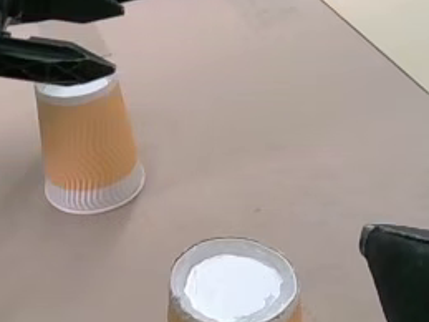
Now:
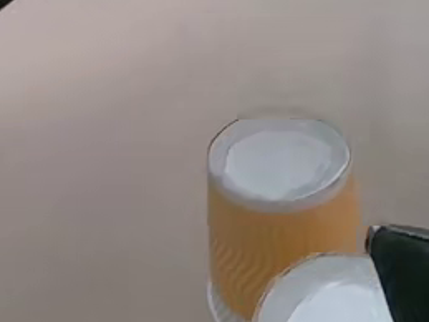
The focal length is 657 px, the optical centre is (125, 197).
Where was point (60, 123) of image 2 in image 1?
[50, 206]
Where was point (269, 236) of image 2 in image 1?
out of view
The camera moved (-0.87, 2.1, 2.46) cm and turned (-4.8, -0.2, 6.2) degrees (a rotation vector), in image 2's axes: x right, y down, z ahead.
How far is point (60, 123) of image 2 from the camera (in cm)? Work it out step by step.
Match in image 1: (50, 206)
Lens distortion: small
Corrected for the turn = (50, 206) rotated by (4.8, 0.2, -6.2) degrees = (51, 159)
Disparity in y = 159 - 123 = 36 px
Pixels from centre = 159 - 197 = -38 px
Depth = (focal length * move down - pixels from centre * move ahead) / disparity = (657 * 2.1 - (-38) * 2.46) / 36 = (1379.7 - (-93.48)) / 36 = 1473.18 / 36 = 40.9 cm
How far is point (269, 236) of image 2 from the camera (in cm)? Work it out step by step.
Match in image 1: out of view, so can't triangulate
Depth by eye: about 22.3 cm
